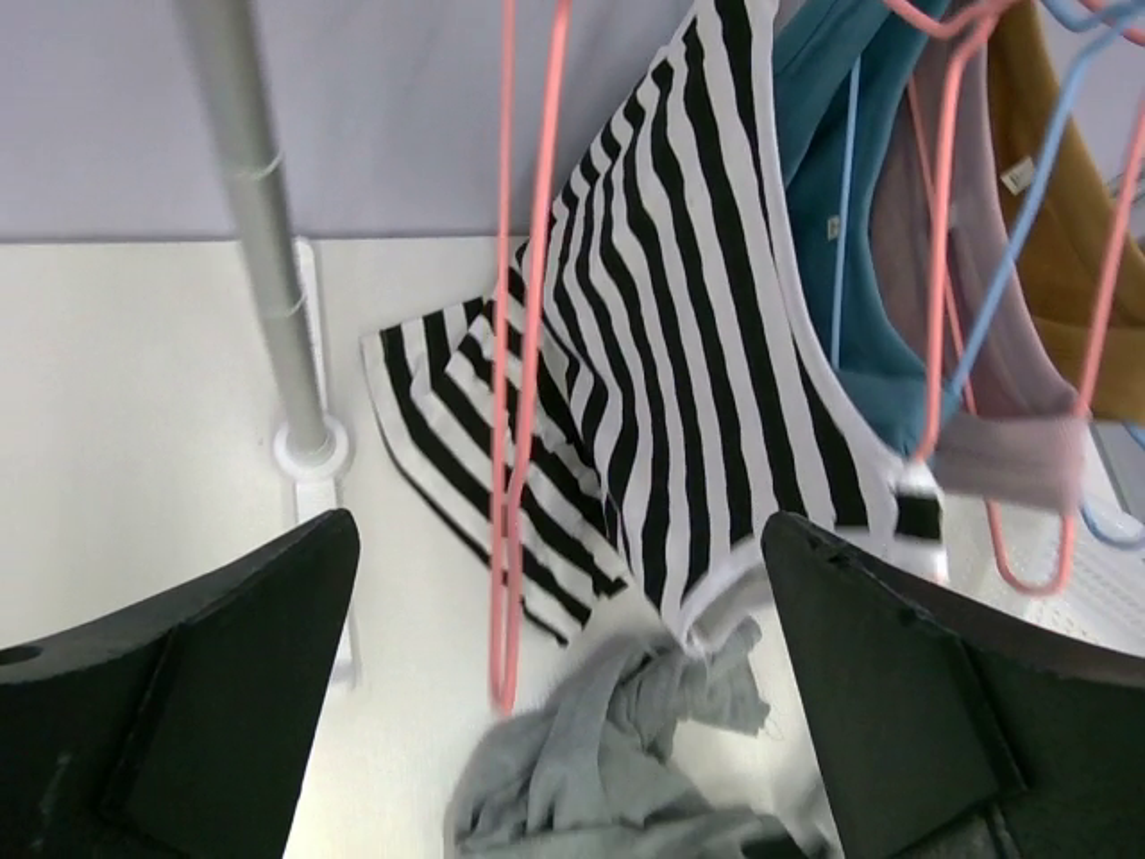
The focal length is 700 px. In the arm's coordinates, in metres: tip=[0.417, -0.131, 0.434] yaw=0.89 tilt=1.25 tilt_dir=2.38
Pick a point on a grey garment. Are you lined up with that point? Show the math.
Grey garment: pixel (569, 779)
Spot straight below the gripper: (437, 655)
Gap right in the picture ≈ 0.091 m
Gap up in the picture ≈ -0.082 m
Picture right, in the arm's axes = (cos(yaw), sin(yaw)) = (cos(0.89), sin(0.89)) = (0.629, 0.777)
Picture up, in the arm's axes = (-sin(yaw), cos(yaw)) = (-0.777, 0.629)
Move = gap right · picture right + gap up · picture up = 0.091 · (0.629, 0.777) + (-0.082) · (-0.777, 0.629) = (0.121, 0.019) m
New position = tip + move = (0.417, -0.131) + (0.121, 0.019) = (0.538, -0.112) m
Distance to move = √(0.121² + 0.019²) = 0.122 m
Lined up (within 0.02 m)? 0.122 ≥ 0.02, so no
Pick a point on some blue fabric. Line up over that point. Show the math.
Blue fabric: pixel (829, 34)
Spot straight below the gripper: (437, 655)
Gap right in the picture ≈ 0.165 m
Gap up in the picture ≈ 0.308 m
Picture right, in the arm's axes = (cos(yaw), sin(yaw)) = (cos(0.89), sin(0.89)) = (0.629, 0.777)
Picture up, in the arm's axes = (-sin(yaw), cos(yaw)) = (-0.777, 0.629)
Move = gap right · picture right + gap up · picture up = 0.165 · (0.629, 0.777) + 0.308 · (-0.777, 0.629) = (-0.136, 0.322) m
New position = tip + move = (0.417, -0.131) + (-0.136, 0.322) = (0.281, 0.191) m
Distance to move = √((-0.136)² + 0.322²) = 0.350 m
Lined up to begin with (within 0.02 m)? 0.350 ≥ 0.02, so no
